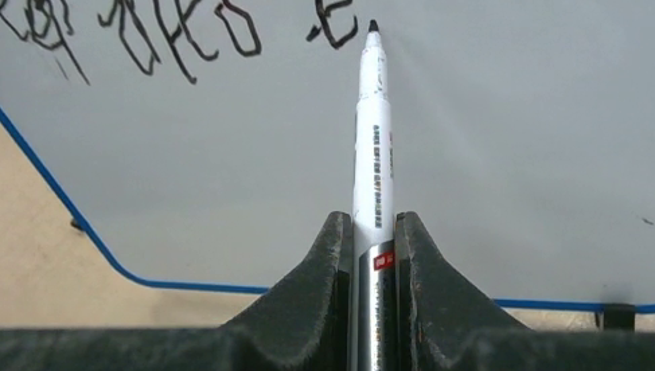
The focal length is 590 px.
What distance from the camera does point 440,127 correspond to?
0.209m

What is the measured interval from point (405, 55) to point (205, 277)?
17.6cm

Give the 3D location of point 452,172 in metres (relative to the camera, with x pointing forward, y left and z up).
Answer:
(0.222, -0.048, 0.005)

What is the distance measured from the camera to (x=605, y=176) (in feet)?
0.670

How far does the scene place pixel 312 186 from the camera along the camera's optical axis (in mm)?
246

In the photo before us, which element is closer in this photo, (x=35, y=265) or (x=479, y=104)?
(x=479, y=104)

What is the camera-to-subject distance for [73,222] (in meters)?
0.420

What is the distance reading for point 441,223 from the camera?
24.2cm

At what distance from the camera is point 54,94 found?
0.250 metres

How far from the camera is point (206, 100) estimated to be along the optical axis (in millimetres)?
229

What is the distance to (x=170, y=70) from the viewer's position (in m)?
0.224

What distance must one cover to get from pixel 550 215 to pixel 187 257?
7.06 inches

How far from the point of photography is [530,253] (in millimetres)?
241

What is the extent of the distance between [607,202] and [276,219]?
14.0cm

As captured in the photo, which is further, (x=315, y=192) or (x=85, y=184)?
(x=85, y=184)

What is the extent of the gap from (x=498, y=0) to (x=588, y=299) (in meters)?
0.149

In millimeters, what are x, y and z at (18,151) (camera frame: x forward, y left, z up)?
(489, 246, 28)

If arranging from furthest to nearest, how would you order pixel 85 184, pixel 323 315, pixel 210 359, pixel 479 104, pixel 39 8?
pixel 85 184 > pixel 39 8 > pixel 479 104 > pixel 323 315 > pixel 210 359

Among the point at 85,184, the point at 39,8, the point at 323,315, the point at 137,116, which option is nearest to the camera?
the point at 323,315

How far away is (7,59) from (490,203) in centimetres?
20.2

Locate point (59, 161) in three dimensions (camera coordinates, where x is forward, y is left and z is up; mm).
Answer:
(279, 122, 11)

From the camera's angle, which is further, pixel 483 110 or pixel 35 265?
pixel 35 265

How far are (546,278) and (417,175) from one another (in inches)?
3.09
